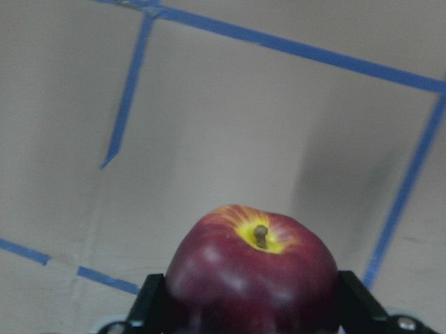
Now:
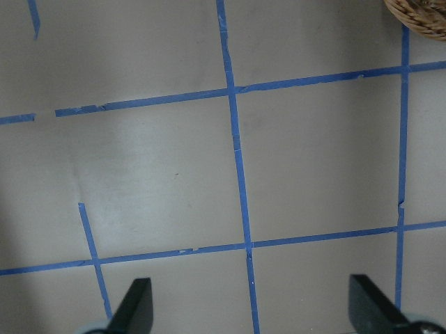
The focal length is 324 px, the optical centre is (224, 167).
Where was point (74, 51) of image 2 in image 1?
[146, 205]
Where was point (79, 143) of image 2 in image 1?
[92, 320]
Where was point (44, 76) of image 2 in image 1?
[88, 217]
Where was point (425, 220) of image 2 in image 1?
out of view
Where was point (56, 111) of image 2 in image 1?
[83, 267]
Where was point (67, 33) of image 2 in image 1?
[149, 179]
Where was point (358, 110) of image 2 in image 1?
out of view
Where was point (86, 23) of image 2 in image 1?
[181, 179]
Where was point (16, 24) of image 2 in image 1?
[85, 136]
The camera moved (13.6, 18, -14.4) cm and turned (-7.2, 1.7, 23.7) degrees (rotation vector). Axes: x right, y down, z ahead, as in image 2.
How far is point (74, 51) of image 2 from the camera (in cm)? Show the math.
Match in image 1: (146, 205)
Lens distortion: small
With the camera's turn undone = (146, 205) rotated by (7.2, -1.7, -23.7) degrees = (151, 195)
Parallax in y = 195 - 51 = 144 px
Pixels from centre = 195 - 167 = 28 px
Depth = (focal length × move down - pixels from centre × move ahead) / parallax = (324 × 18 - 28 × (-14.4)) / 144 = (5832 - (-403.2)) / 144 = 6235.2 / 144 = 43.3 cm
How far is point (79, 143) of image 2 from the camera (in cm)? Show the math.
Match in image 1: (92, 320)
Lens distortion: small
With the camera's turn undone = (92, 320) rotated by (7.2, -1.7, -23.7) degrees = (150, 314)
Parallax in y = 314 - 143 = 171 px
Pixels from centre = 314 - 167 = 147 px
Depth = (focal length × move down - pixels from centre × move ahead) / parallax = (324 × 18 - 147 × (-14.4)) / 171 = (5832 - (-2116.8)) / 171 = 7948.8 / 171 = 46.5 cm
